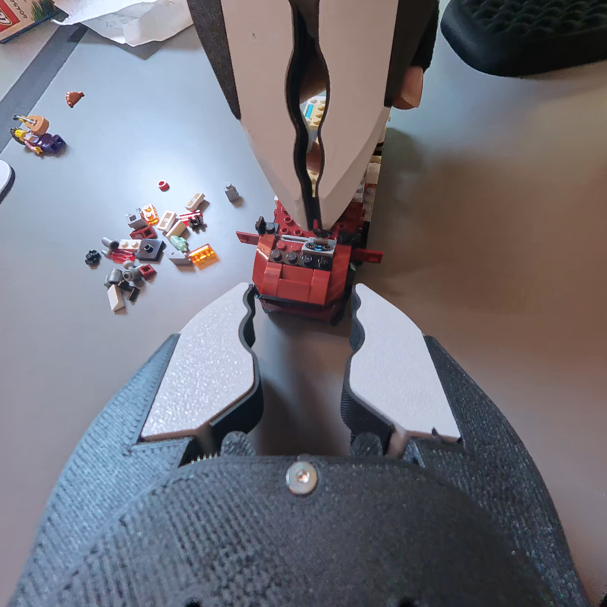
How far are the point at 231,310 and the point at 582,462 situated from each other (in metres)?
0.174

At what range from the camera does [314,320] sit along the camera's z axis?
0.510 ft

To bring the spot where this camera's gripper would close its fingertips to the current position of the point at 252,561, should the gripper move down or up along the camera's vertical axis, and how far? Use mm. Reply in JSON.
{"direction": "down", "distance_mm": 49}

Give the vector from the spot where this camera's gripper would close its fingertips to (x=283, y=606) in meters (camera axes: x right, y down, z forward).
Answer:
(-0.002, 0.052, -0.108)

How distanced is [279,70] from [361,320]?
0.101m

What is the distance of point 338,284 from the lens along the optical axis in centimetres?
12.8

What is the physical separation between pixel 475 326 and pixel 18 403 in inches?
10.74

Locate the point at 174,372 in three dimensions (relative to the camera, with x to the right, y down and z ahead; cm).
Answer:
(-3.9, 2.1, 7.7)

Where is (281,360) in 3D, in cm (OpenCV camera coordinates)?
(-1.3, 3.4, 14.9)

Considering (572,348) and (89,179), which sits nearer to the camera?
(572,348)

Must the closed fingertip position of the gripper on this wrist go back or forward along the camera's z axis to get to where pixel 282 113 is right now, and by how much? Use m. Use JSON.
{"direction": "back", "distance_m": 0.040}

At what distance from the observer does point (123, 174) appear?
0.218 metres

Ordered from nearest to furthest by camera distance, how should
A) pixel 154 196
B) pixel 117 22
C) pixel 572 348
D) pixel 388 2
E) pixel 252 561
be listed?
pixel 252 561 → pixel 388 2 → pixel 572 348 → pixel 154 196 → pixel 117 22

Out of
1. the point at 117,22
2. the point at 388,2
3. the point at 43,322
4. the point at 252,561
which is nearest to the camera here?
the point at 252,561

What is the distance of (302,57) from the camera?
0.101 meters

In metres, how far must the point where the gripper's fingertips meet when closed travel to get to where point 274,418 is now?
0.073

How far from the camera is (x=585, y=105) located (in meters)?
0.198

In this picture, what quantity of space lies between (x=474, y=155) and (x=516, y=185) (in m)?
0.038

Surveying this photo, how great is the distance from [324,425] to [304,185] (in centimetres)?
12.0

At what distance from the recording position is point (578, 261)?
0.154m

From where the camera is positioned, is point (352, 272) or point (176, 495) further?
point (352, 272)

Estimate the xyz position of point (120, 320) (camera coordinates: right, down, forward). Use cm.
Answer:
(-12.0, 1.1, 16.8)

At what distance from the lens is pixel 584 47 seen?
8.08 inches

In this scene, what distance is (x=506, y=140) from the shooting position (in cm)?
19.4

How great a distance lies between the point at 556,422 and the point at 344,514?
0.143m

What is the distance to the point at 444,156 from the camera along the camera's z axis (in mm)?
194
